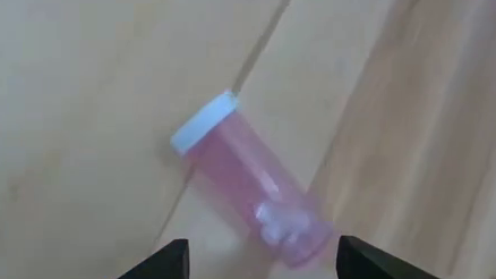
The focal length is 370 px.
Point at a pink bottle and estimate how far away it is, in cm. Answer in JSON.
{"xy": [217, 142], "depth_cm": 13.4}
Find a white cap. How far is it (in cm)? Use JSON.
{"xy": [217, 109], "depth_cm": 12.7}
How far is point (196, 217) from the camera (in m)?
0.140
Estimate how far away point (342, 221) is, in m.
0.157
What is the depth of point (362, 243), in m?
0.102
